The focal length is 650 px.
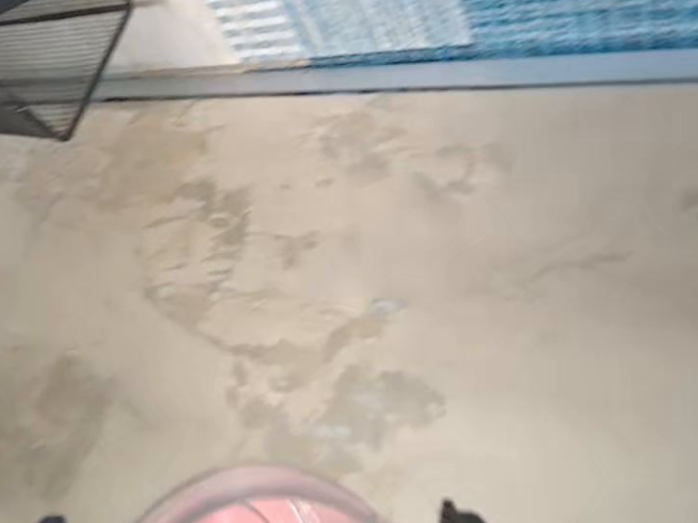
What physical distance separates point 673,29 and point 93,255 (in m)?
0.42

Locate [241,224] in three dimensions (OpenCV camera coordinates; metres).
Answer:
(-0.076, -0.025, 0.446)

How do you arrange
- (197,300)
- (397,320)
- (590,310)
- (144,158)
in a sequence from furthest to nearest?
1. (144,158)
2. (197,300)
3. (397,320)
4. (590,310)

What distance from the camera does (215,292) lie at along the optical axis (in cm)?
42.7

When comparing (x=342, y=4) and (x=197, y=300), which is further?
(x=342, y=4)

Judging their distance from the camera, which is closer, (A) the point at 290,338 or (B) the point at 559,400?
(B) the point at 559,400

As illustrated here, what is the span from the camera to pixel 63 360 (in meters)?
0.45

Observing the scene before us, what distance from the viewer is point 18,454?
427mm

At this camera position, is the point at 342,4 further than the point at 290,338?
Yes

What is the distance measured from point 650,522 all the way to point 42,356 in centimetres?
38.6

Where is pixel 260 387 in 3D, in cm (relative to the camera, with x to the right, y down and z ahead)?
(-5.4, 6.7, 38.1)

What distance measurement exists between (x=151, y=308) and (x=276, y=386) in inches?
4.74

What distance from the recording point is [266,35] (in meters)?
0.51

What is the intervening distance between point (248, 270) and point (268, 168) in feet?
0.26

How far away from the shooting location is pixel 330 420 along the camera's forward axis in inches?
14.00

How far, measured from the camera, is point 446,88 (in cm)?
44.3

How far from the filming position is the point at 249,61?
0.54 m

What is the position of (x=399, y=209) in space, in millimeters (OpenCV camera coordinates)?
(28, -31, 401)

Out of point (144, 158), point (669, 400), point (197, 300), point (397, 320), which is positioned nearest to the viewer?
point (669, 400)

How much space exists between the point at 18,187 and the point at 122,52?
0.16m

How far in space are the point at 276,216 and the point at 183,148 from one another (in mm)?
125

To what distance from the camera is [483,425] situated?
327mm

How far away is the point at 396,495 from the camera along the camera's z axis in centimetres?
32.6
